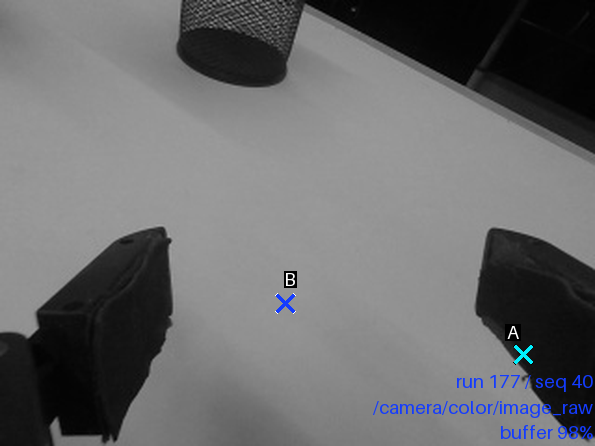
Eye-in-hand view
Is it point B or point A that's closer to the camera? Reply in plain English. Looks like point A.
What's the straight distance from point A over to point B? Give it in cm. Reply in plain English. ~9.3 cm
